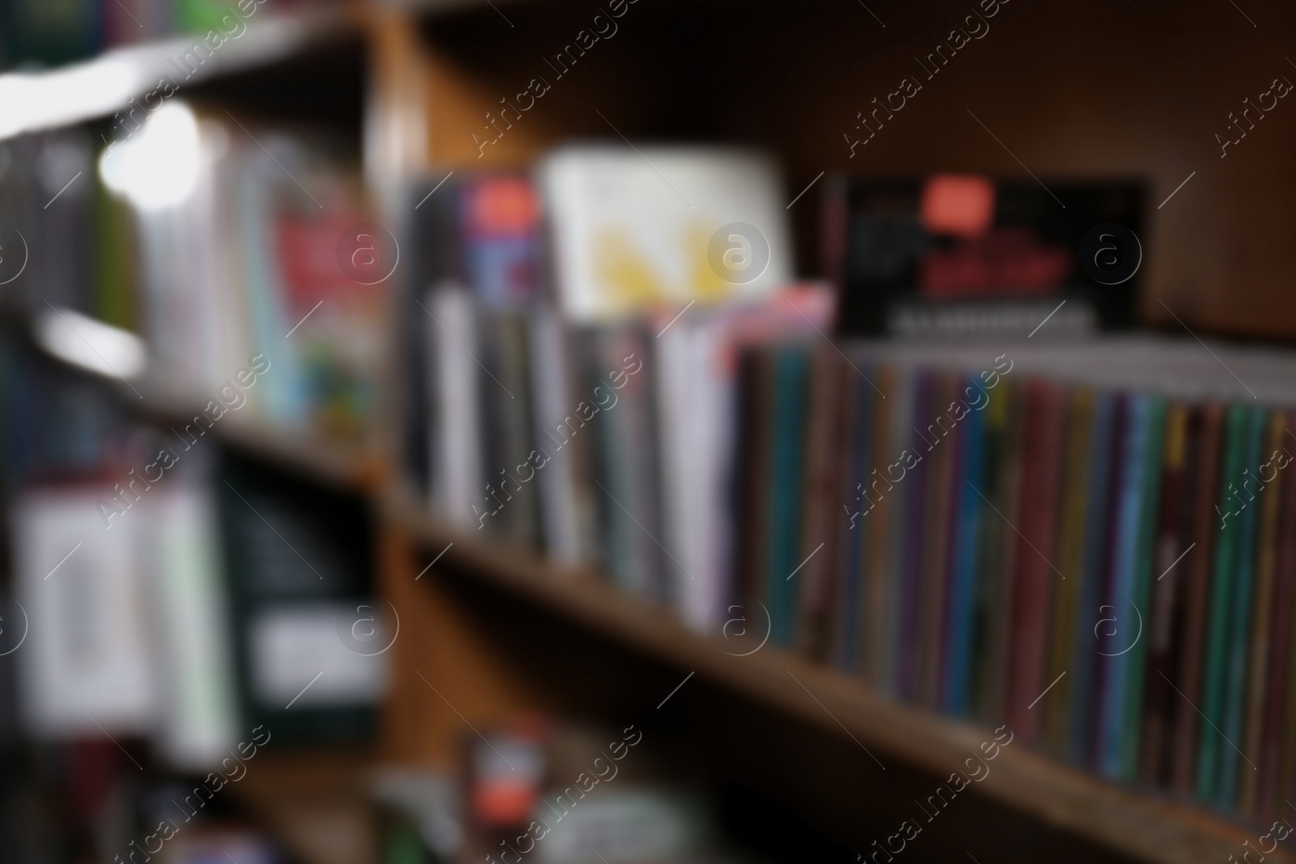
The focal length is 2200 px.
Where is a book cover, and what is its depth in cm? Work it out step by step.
Pixel: (1259, 612)
Edges: (1248, 816), (1277, 412)
Size in pixels = √((1277 - 1248)² + (816 - 412)²) = 405 px
Physical size ≈ 20.9 cm
Depth = focal length · physical size / size in pixels = 2200 · 20.9 / 405 = 113.5 cm
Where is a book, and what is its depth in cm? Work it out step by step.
Pixel: (301, 607)
Edges: (265, 467), (334, 741)
Size in pixels = √((334 - 265)² + (741 - 467)²) = 283 px
Physical size ≈ 28.0 cm
Depth = focal length · physical size / size in pixels = 2200 · 28.0 / 283 = 217.7 cm
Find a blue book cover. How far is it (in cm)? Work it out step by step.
Pixel: (1240, 610)
Edges: (1225, 808), (1258, 407)
Size in pixels = √((1258 - 1225)² + (808 - 407)²) = 402 px
Physical size ≈ 20.9 cm
Depth = focal length · physical size / size in pixels = 2200 · 20.9 / 402 = 114.4 cm
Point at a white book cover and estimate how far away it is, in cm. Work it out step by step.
Pixel: (713, 434)
Edges: (683, 619), (739, 307)
Size in pixels = √((739 - 683)² + (619 - 307)²) = 317 px
Physical size ≈ 20.4 cm
Depth = focal length · physical size / size in pixels = 2200 · 20.4 / 317 = 141.6 cm
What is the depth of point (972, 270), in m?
1.34
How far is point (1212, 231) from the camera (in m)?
1.39
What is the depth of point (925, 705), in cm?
128.5
